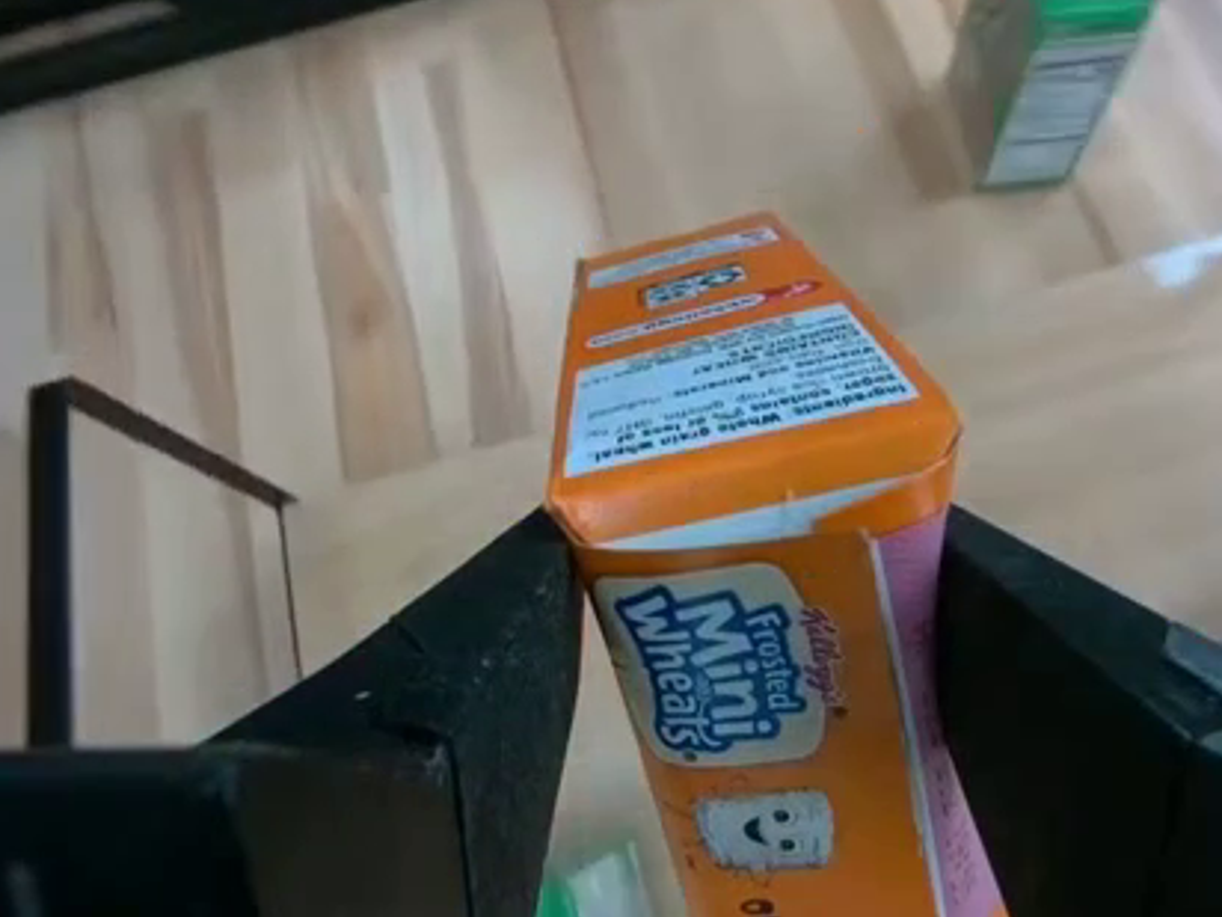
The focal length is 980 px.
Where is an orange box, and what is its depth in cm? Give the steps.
Position in the image: (754, 440)
Edges: (591, 597), (936, 565)
Apparent size = √((936 − 591)² + (597 − 565)²) = 346 px
True size ≈ 3.3 cm
Distance = focal length × true size / apparent size = 980 × 3.3 / 346 = 9.3 cm
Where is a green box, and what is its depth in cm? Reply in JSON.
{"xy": [1057, 13], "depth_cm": 33.9}
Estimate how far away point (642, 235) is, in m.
0.454
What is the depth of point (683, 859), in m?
0.110
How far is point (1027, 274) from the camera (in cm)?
43.1
